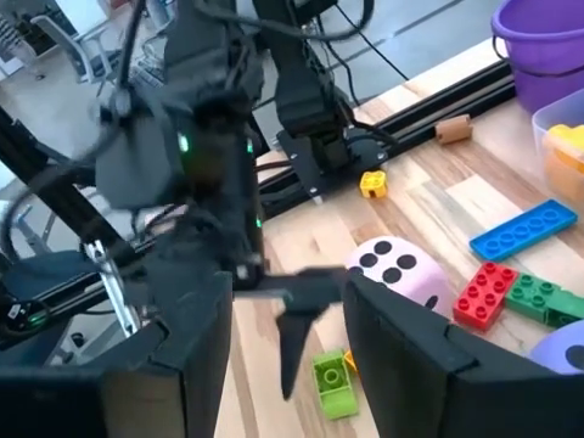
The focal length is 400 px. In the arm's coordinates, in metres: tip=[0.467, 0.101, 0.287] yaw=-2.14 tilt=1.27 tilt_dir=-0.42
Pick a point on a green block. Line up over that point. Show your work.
Green block: pixel (331, 375)
Spot straight below the gripper: below the picture
Gap right in the picture ≈ -0.061 m
Gap up in the picture ≈ 0.126 m
Picture right, in the arm's axes = (cos(yaw), sin(yaw)) = (cos(-2.14), sin(-2.14)) = (-0.539, -0.842)
Picture up, in the arm's axes = (-sin(yaw), cos(yaw)) = (0.842, -0.539)
Move = gap right * picture right + gap up * picture up = -0.061 * (-0.539, -0.842) + 0.126 * (0.842, -0.539) = (0.139, -0.017) m
Goal = tip + move = (0.467, 0.101) + (0.139, -0.017) = (0.606, 0.084) m
Distance to move = sqrt(0.139^2 + (-0.017)^2) = 0.140 m
Already lined up (within 0.02 m)? 0.140 >= 0.02, so no
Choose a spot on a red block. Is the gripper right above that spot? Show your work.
Red block: pixel (477, 308)
Spot straight below the gripper: below the picture
Gap right in the picture ≈ 0.086 m
Gap up in the picture ≈ 0.156 m
Picture right, in the arm's axes = (cos(yaw), sin(yaw)) = (cos(-2.14), sin(-2.14)) = (-0.539, -0.842)
Picture up, in the arm's axes = (-sin(yaw), cos(yaw)) = (0.842, -0.539)
Move = gap right * picture right + gap up * picture up = 0.086 * (-0.539, -0.842) + 0.156 * (0.842, -0.539) = (0.085, -0.156) m
Goal = tip + move = (0.467, 0.101) + (0.085, -0.156) = (0.552, -0.055) m
Distance to move = sqrt(0.085^2 + (-0.156)^2) = 0.178 m
Lined up (within 0.02 m)? 0.178 >= 0.02, so no
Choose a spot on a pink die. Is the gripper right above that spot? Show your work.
Pink die: pixel (388, 259)
Spot straight below the gripper: below the picture
Gap right in the picture ≈ 0.027 m
Gap up in the picture ≈ 0.187 m
Picture right, in the arm's axes = (cos(yaw), sin(yaw)) = (cos(-2.14), sin(-2.14)) = (-0.539, -0.842)
Picture up, in the arm's axes = (-sin(yaw), cos(yaw)) = (0.842, -0.539)
Move = gap right * picture right + gap up * picture up = 0.027 * (-0.539, -0.842) + 0.187 * (0.842, -0.539) = (0.143, -0.124) m
Goal = tip + move = (0.467, 0.101) + (0.143, -0.124) = (0.610, -0.023) m
Distance to move = sqrt(0.143^2 + (-0.124)^2) = 0.189 m
Lined up (within 0.02 m)? 0.189 >= 0.02, so no
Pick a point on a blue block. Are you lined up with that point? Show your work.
Blue block: pixel (550, 218)
Spot straight below the gripper: below the picture
Gap right in the picture ≈ 0.191 m
Gap up in the picture ≈ 0.241 m
Picture right, in the arm's axes = (cos(yaw), sin(yaw)) = (cos(-2.14), sin(-2.14)) = (-0.539, -0.842)
Picture up, in the arm's axes = (-sin(yaw), cos(yaw)) = (0.842, -0.539)
Move = gap right * picture right + gap up * picture up = 0.191 * (-0.539, -0.842) + 0.241 * (0.842, -0.539) = (0.100, -0.291) m
Goal = tip + move = (0.467, 0.101) + (0.100, -0.291) = (0.567, -0.190) m
Distance to move = sqrt(0.100^2 + (-0.291)^2) = 0.308 m
Lined up (within 0.02 m)? 0.308 >= 0.02, so no
